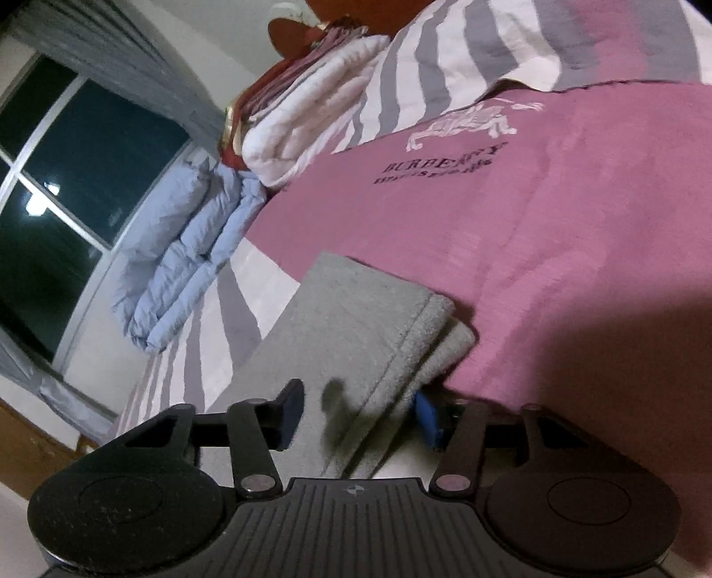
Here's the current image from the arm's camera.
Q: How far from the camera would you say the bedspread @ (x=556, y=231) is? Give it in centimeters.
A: Looks like 13.0cm.
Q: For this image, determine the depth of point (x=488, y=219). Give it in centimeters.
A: 16.8cm or so.
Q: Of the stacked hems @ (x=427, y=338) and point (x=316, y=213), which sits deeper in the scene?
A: Farther: point (x=316, y=213)
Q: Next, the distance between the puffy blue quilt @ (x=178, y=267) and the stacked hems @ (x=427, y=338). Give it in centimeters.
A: Looks like 76.1cm.
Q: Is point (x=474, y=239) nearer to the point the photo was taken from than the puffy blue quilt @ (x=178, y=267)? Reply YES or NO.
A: YES.
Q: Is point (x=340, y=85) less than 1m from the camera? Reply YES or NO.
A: YES.
